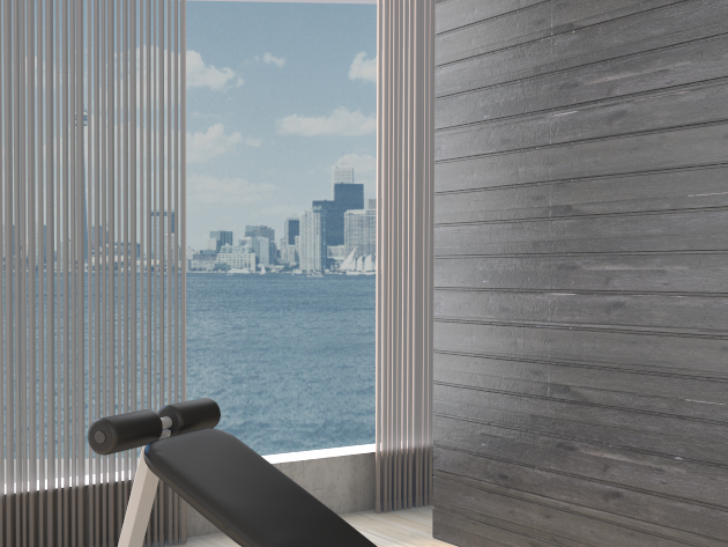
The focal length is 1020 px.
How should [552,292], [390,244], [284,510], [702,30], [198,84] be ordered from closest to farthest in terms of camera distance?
[284,510] → [702,30] → [552,292] → [390,244] → [198,84]

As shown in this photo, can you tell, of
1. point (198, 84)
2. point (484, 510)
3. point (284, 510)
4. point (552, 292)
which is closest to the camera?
point (284, 510)

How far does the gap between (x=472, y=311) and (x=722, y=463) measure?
3.91ft

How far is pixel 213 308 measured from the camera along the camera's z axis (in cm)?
3300

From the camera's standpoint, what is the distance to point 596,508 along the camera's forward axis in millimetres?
3421

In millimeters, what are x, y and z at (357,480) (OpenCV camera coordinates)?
(-29, 928, 4575)

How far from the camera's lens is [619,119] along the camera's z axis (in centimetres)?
335

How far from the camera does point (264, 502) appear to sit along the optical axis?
7.47 ft

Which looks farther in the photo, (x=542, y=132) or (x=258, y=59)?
(x=258, y=59)

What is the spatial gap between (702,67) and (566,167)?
0.60 meters

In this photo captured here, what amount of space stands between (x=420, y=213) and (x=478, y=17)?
104cm

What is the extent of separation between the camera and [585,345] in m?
3.47

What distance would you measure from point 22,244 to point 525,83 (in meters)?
1.89

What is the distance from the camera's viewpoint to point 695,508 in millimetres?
3103

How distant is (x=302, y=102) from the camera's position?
109 ft

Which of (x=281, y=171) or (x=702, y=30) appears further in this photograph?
(x=281, y=171)

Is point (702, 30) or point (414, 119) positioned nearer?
point (702, 30)

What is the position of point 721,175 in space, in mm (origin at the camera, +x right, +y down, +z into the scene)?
(1047, -287, 3041)

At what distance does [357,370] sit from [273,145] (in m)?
7.81

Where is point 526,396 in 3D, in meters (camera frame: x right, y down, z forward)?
(0.59, 0.44, 3.71)

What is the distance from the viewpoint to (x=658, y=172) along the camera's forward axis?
324 centimetres

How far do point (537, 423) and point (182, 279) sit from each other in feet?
4.82

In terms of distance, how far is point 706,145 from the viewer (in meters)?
3.08
